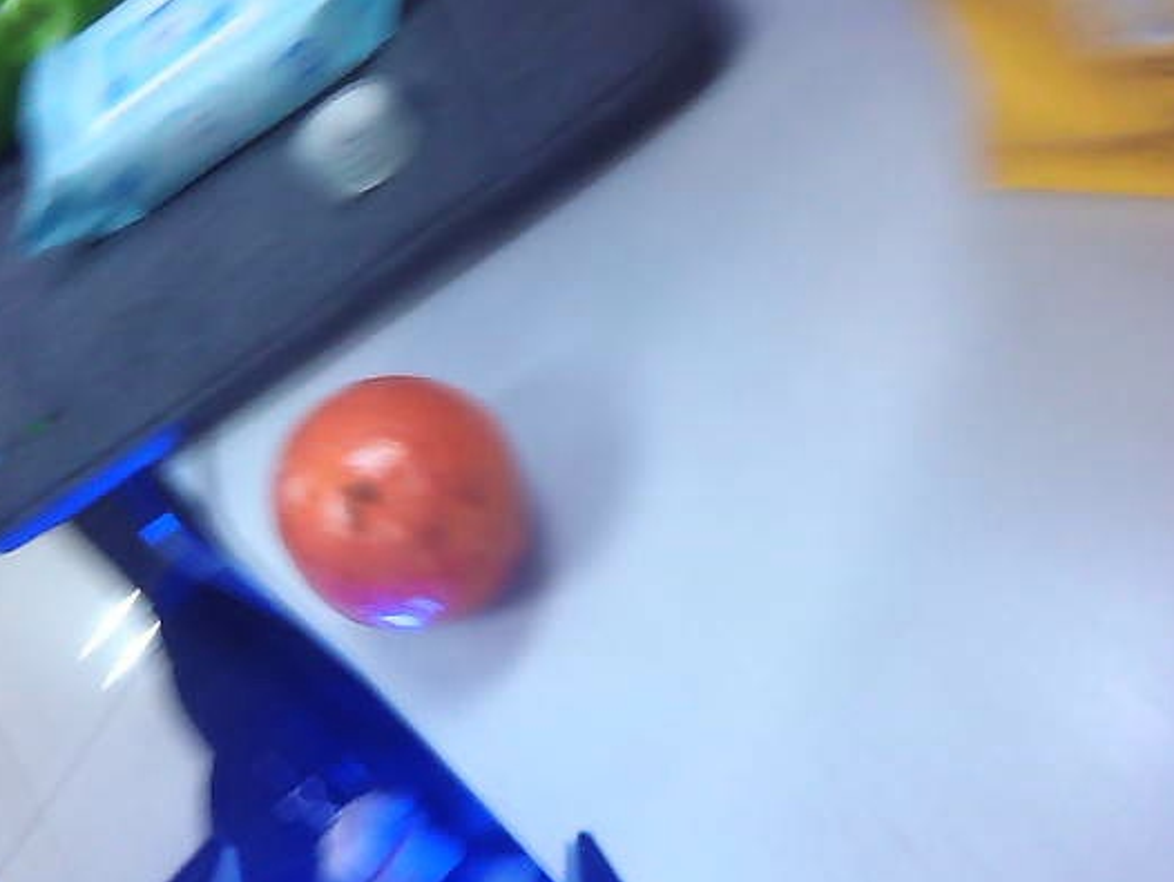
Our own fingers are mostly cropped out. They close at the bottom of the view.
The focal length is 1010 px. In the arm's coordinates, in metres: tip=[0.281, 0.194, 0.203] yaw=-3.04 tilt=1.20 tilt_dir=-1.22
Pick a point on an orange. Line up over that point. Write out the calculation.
Orange: pixel (400, 501)
Spot straight below the gripper: below the picture
Gap right in the picture ≈ -0.093 m
Gap up in the picture ≈ 0.122 m
Picture right, in the arm's axes = (cos(yaw), sin(yaw)) = (cos(-3.04), sin(-3.04)) = (-0.995, -0.101)
Picture up, in the arm's axes = (-sin(yaw), cos(yaw)) = (0.101, -0.995)
Move = gap right × picture right + gap up × picture up = -0.093 × (-0.995, -0.101) + 0.122 × (0.101, -0.995) = (0.105, -0.112) m
New position = tip + move = (0.281, 0.194) + (0.105, -0.112) = (0.386, 0.082) m
Length of the move = √(0.105² + (-0.112)²) = 0.154 m
Lined up before the move (within 0.02 m)? 0.154 ≥ 0.02, so no
